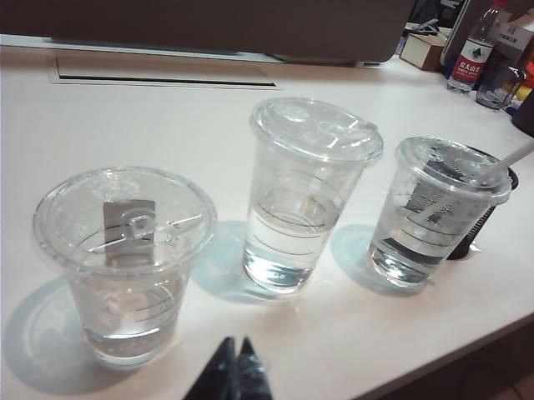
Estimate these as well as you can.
Could the gripper sweep through the whole right half of the photo and hit the short cup at pixel (x=126, y=251)?
Answer:
no
If I put my fingers on the right side of the short cup at pixel (x=126, y=251), from the camera's view, are they between the short cup at pixel (x=126, y=251) and the medium coffee cup at pixel (x=438, y=209)?
Answer:
yes
Would the medium coffee cup at pixel (x=438, y=209) appear on the left or right if this photo were shown mirrored?
Answer:
left
